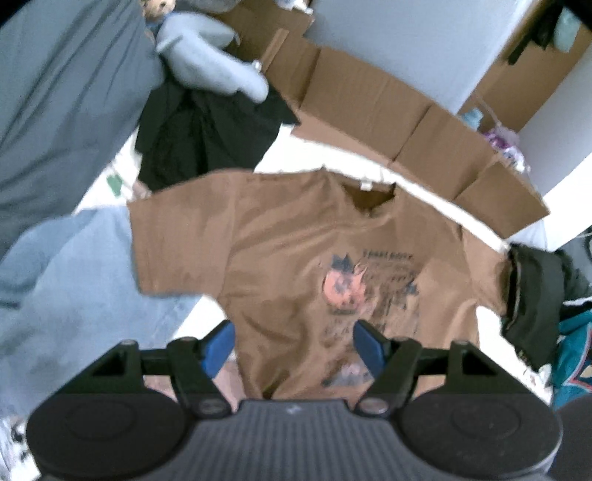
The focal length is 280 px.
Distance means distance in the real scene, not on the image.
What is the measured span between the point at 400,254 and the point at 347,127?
1.213 feet

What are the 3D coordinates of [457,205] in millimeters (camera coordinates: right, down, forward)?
(450, -169, 640)

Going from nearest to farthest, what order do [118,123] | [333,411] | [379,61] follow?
[333,411], [118,123], [379,61]

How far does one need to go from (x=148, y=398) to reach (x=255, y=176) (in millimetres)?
450

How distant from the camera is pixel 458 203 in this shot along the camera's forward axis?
636mm

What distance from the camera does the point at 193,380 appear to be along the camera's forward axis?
2.73 inches

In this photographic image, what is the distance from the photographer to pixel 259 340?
0.37m

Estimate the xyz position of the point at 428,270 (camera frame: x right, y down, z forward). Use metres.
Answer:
(0.264, 0.006, 0.489)

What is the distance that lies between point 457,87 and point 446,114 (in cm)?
7.4

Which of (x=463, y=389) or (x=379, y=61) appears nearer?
(x=463, y=389)

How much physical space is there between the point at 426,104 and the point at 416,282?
0.40 meters

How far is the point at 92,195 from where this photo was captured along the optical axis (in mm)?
384

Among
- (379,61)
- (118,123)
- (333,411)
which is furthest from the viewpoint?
(379,61)

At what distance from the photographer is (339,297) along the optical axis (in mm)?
425

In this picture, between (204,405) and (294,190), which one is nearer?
(204,405)

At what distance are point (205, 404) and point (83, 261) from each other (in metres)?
0.34

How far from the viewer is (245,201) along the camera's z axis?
0.45 meters

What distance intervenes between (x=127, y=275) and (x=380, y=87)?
624 millimetres

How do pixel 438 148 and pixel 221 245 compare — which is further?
pixel 438 148

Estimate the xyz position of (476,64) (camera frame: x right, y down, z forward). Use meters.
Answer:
(0.377, -0.414, 0.353)

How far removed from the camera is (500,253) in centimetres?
56.8

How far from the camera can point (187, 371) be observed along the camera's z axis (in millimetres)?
74

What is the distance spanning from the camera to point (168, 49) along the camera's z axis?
1.081 feet
